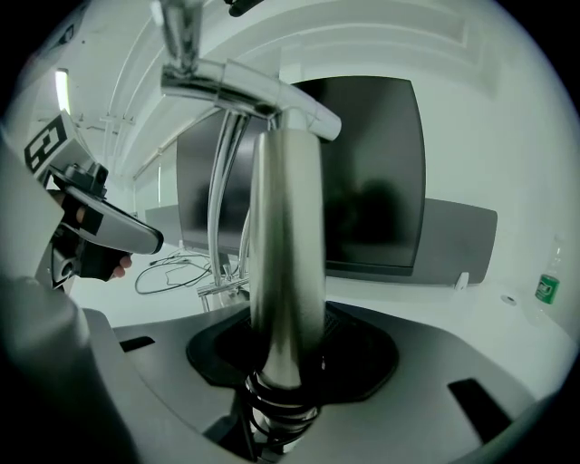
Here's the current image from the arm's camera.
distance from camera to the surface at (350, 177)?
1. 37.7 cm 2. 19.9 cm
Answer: 2
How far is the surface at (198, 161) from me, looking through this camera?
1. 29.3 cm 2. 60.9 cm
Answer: 1
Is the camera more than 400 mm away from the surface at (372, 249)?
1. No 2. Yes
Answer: 1
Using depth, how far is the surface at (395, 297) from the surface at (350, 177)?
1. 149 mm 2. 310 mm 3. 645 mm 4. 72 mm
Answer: 2
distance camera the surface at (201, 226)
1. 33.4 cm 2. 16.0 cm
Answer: 1
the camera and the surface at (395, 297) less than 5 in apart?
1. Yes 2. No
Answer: 2
